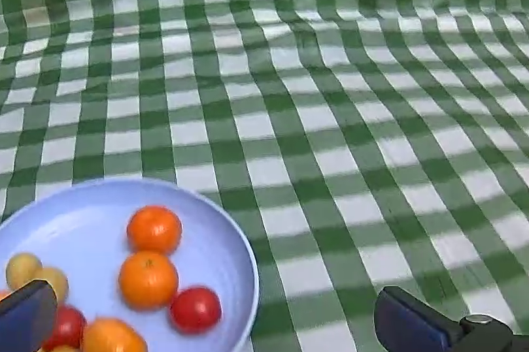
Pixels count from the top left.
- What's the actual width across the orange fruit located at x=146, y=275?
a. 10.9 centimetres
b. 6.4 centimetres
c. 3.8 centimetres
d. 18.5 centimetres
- c.
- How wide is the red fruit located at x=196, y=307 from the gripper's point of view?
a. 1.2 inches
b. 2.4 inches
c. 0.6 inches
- a.
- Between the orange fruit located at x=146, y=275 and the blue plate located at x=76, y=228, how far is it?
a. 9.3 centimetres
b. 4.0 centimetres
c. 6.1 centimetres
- a.
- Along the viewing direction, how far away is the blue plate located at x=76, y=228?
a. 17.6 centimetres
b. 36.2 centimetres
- b.
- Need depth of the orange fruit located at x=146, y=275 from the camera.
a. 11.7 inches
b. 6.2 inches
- a.
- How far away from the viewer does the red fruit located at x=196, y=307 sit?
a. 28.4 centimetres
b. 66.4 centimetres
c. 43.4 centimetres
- a.
